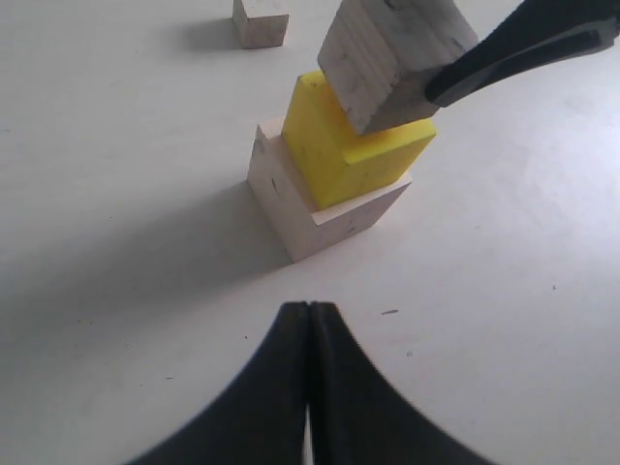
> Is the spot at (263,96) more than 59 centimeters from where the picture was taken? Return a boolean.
false
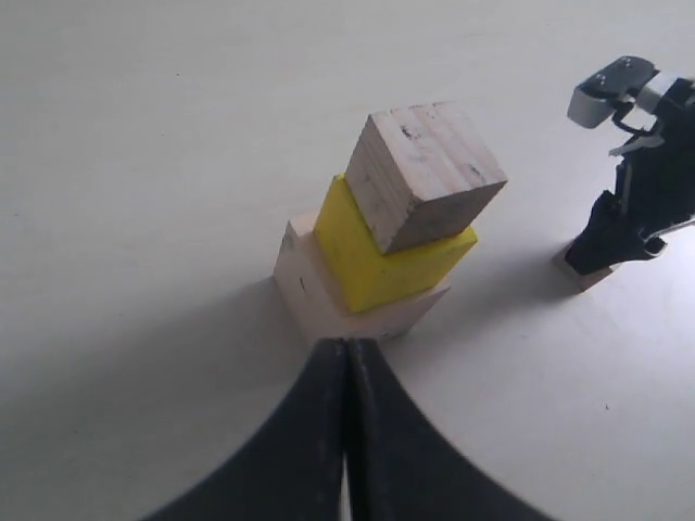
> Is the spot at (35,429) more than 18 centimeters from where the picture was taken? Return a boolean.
true
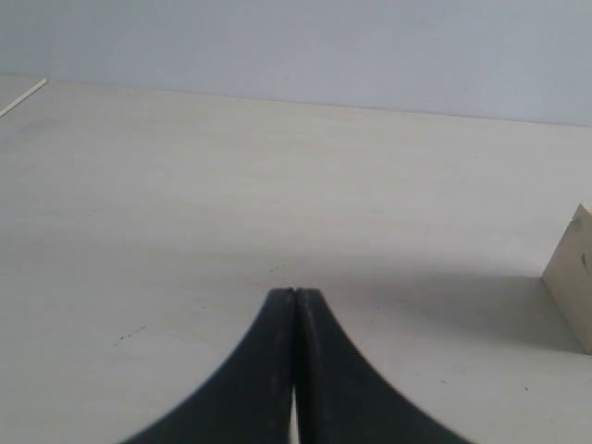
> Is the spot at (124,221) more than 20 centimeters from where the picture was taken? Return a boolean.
true
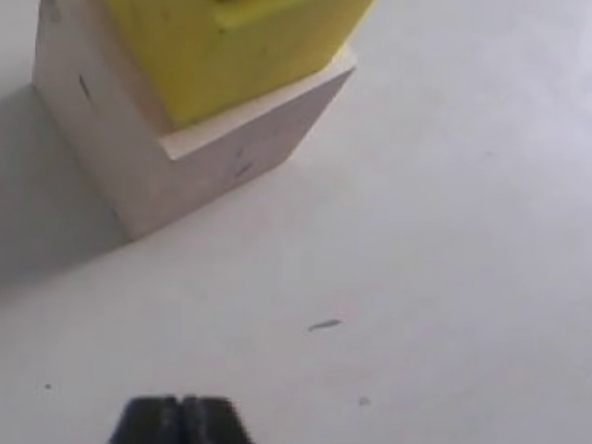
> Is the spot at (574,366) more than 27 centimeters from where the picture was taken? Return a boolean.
true
